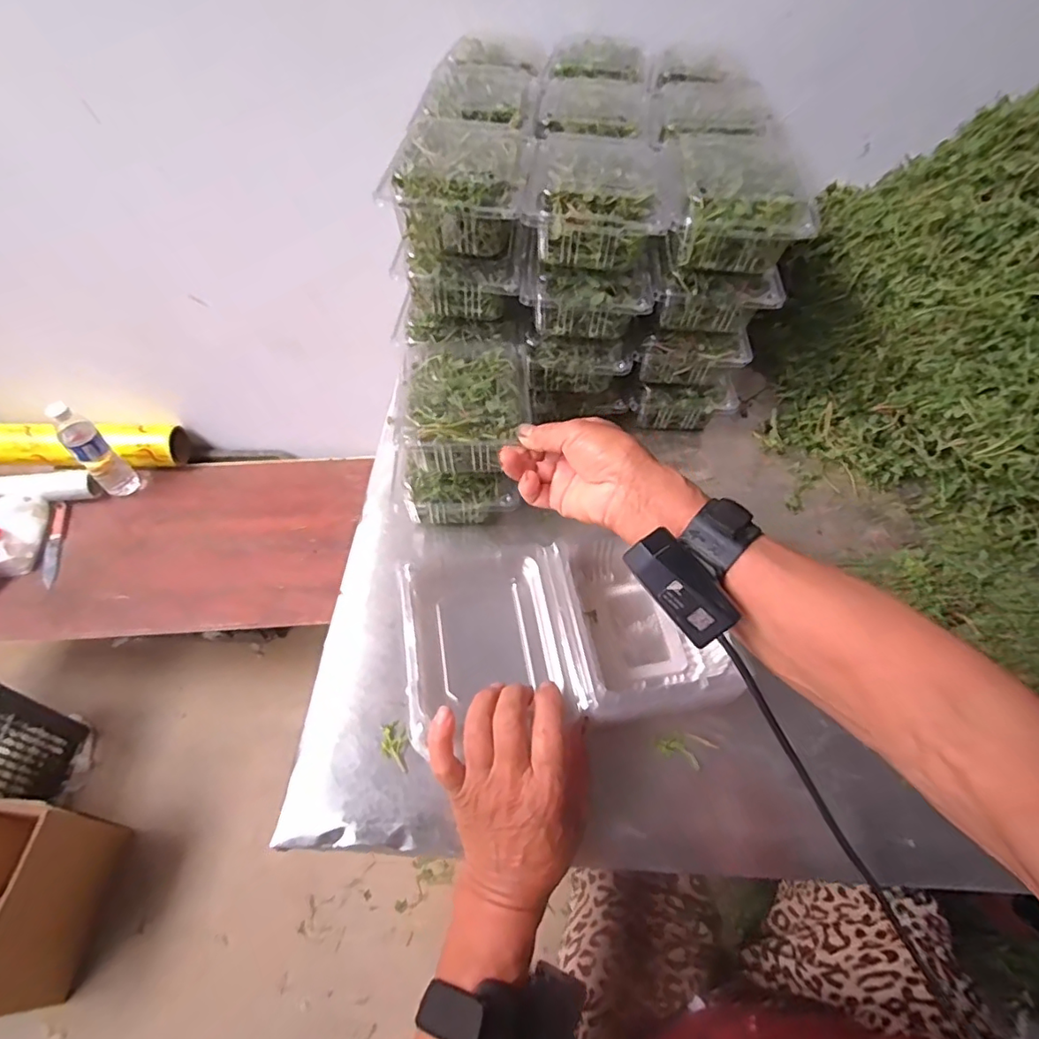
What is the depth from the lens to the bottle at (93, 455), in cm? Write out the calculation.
Edges: (50, 404), (132, 494)
Actual size parallel to the image plane: about 23.4 cm
Apparent size = sqrt((132 - 50)^2 + (494 - 404)^2) = 122 px
Focal length: about 560 px
Distance from the camera = focal length * actual size / apparent size = 560 * 23.4 / 122 = 107.4 cm
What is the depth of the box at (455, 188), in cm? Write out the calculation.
Edges: (386, 172), (522, 201)
Actual size parallel to the image plane: about 11.8 cm
Apparent size = sqrt((522 - 386)^2 + (201 - 172)^2) = 139 px
Distance from the camera = focal length * actual size / apparent size = 560 * 11.8 / 139 = 47.5 cm
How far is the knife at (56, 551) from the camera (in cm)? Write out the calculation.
Edges: (63, 502), (45, 588)
Actual size parallel to the image plane: about 17.0 cm
Apparent size = sqrt((63 - 45)^2 + (588 - 502)^2) = 88 px
Distance from the camera = focal length * actual size / apparent size = 560 * 17.0 / 88 = 108.2 cm
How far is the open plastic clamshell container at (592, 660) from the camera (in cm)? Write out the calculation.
Edges: (409, 740), (743, 682)
Actual size parallel to the image plane: about 25.2 cm
Apparent size = sqrt((743 - 409)^2 + (740 - 682)^2) = 339 px
Distance from the camera = focal length * actual size / apparent size = 560 * 25.2 / 339 = 41.6 cm
